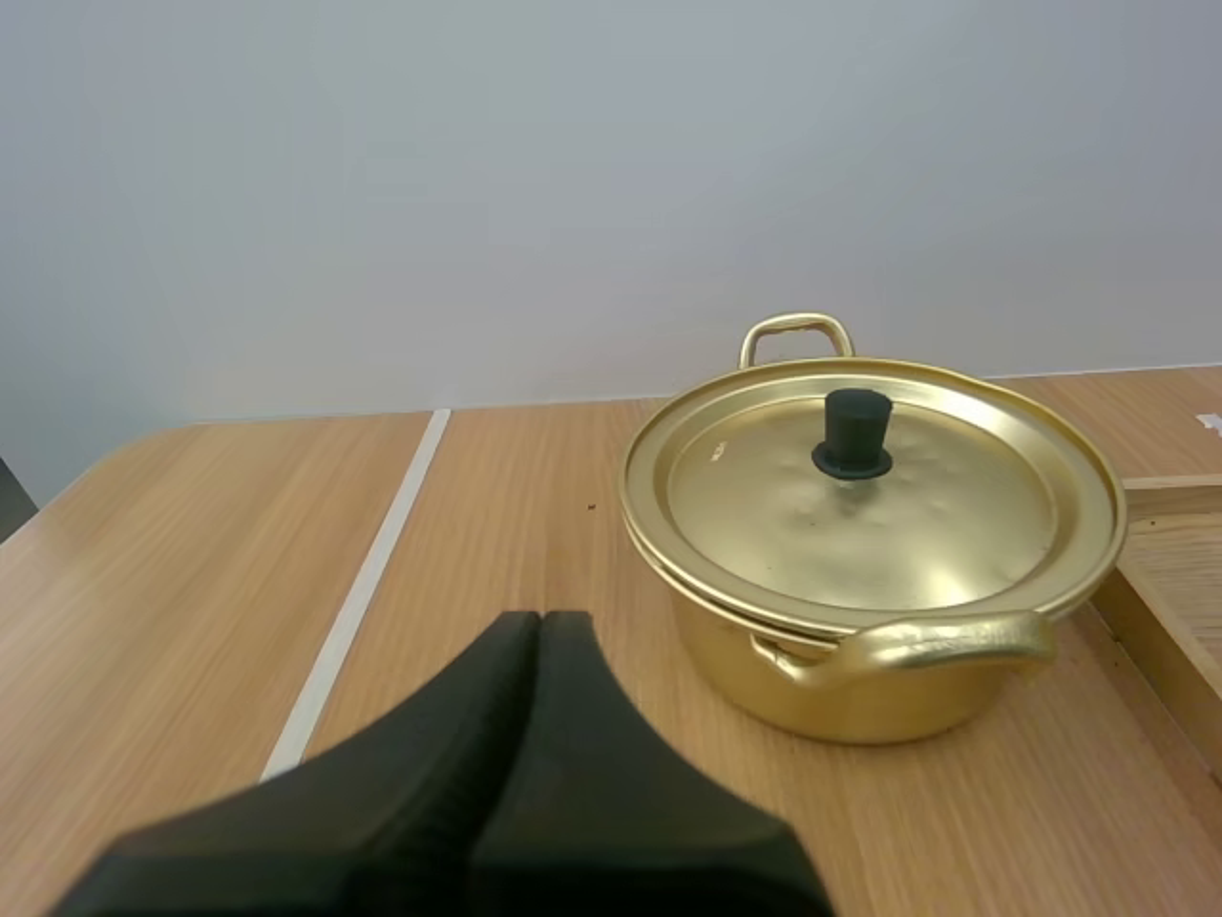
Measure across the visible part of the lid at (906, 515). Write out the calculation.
True size ~ 16.8 cm
Opposite edges: (656, 414), (1091, 590)
Size in pixels = sqrt((1091 - 656)**2 + (590 - 414)**2) = 469 px
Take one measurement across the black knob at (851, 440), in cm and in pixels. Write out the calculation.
True size ~ 3.1 cm
Opposite edges: (851, 388), (851, 478)
Size in pixels = 478 - 388 = 90 px
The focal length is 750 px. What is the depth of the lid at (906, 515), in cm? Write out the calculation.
Distance from the camera = focal length * true size / size in pixels = 750 * 16.8 / 469 = 26.9 cm
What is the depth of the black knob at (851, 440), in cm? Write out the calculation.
Distance from the camera = focal length * true size / size in pixels = 750 * 3.1 / 90 = 25.8 cm
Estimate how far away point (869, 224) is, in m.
0.416
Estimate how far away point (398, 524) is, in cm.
38.6
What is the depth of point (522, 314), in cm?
45.3
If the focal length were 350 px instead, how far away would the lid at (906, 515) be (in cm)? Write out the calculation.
Distance from the camera = focal length * true size / size in pixels = 350 * 16.8 / 469 = 12.5 cm
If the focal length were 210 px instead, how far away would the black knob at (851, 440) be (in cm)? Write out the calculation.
Distance from the camera = focal length * true size / size in pixels = 210 * 3.1 / 90 = 7.2 cm
